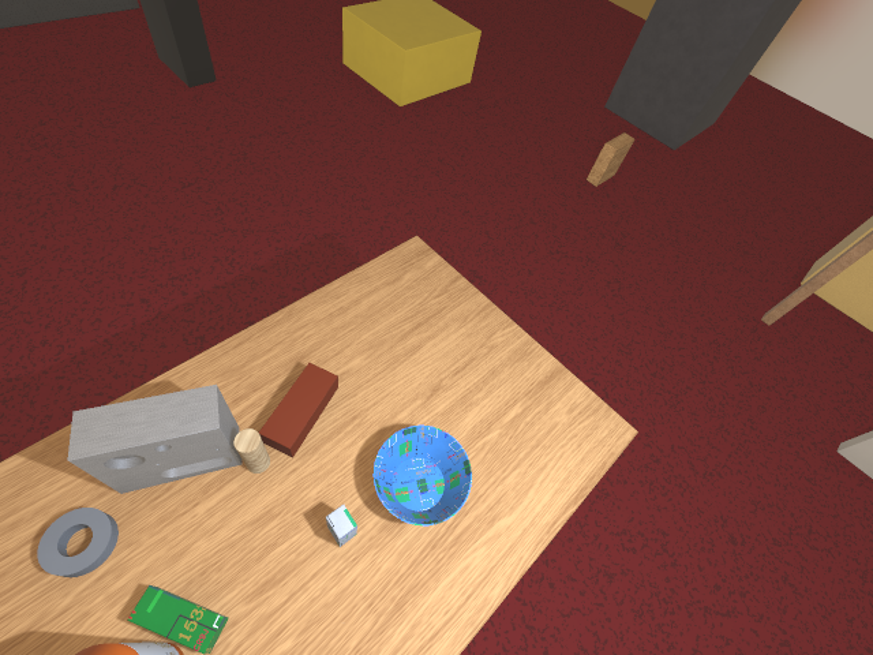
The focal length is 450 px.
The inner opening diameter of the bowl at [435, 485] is 4.6 in.
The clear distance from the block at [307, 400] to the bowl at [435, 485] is 4.0 in.
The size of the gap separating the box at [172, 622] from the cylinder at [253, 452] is 5.5 in.
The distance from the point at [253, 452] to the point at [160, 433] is 3.7 in.
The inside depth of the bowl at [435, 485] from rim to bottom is 1.9 in.
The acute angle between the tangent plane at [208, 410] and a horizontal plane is 0 deg.
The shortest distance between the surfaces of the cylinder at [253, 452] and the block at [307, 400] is 0.4 in.
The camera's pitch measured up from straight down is 36 deg.
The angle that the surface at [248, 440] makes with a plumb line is 90 deg.
